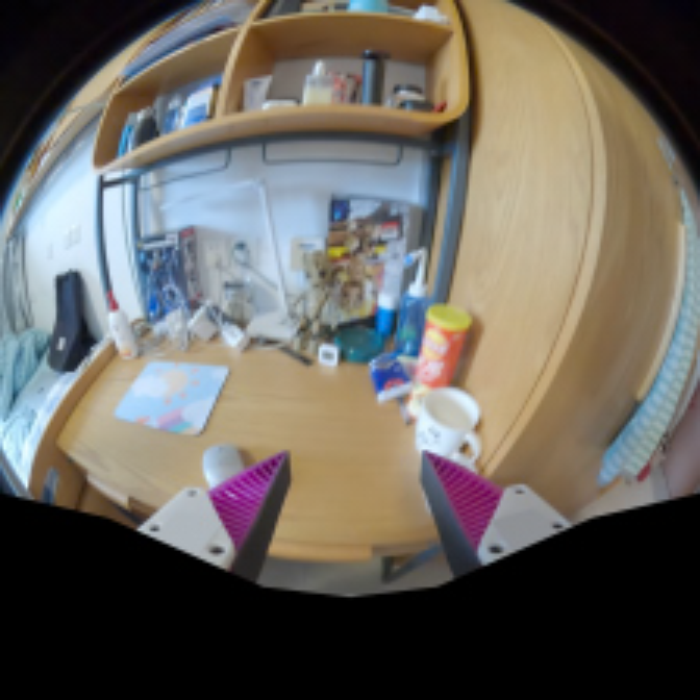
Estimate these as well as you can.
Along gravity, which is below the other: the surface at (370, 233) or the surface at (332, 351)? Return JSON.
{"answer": "surface at (332, 351)"}
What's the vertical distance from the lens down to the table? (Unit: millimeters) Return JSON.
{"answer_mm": 379}
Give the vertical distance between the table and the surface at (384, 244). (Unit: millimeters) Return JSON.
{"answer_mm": 254}
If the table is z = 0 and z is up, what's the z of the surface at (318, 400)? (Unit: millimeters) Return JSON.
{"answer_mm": 0}
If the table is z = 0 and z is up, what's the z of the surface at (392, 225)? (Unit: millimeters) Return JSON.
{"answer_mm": 304}
